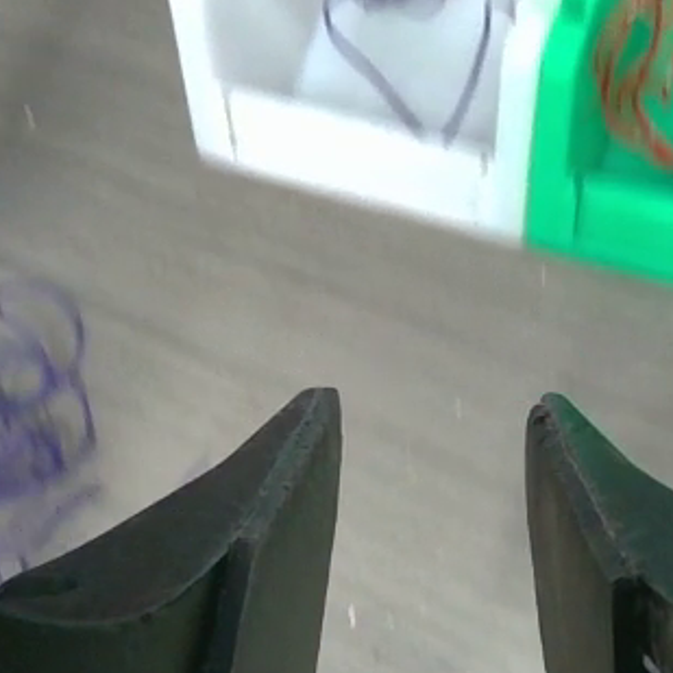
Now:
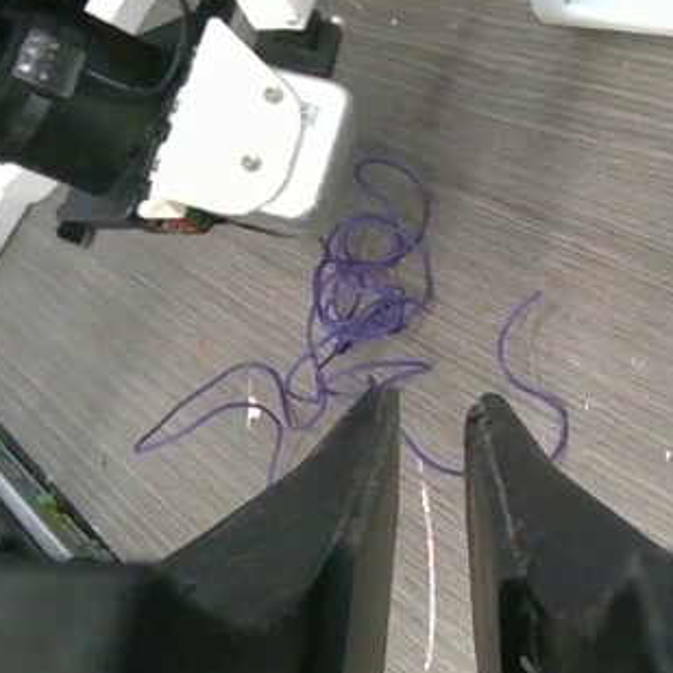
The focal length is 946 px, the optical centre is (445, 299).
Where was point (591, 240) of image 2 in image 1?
[265, 390]
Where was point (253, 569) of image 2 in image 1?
on the gripper
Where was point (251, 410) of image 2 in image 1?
out of view
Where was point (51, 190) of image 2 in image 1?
out of view
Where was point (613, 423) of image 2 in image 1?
hidden
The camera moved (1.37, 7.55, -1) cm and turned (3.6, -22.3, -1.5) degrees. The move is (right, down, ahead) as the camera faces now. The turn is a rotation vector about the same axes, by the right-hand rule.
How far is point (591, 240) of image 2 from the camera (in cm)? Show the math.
Match in image 1: (265, 390)
Lens distortion: small
With the camera's turn undone = (265, 390) rotated by (-3.6, 22.3, 1.5) degrees = (635, 452)
Parallax in y = 452 - 240 = 212 px
Pixels from centre = 452 - 299 = 153 px
Depth = (focal length * move down - pixels from centre * move ahead) / parallax = (946 * 7.55 - 153 * (-1)) / 212 = (7142.3 - (-153)) / 212 = 7295.3 / 212 = 34.4 cm
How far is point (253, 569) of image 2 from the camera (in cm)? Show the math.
Match in image 1: it moves with the camera, so can't triangulate
Estimated depth: about 7.8 cm
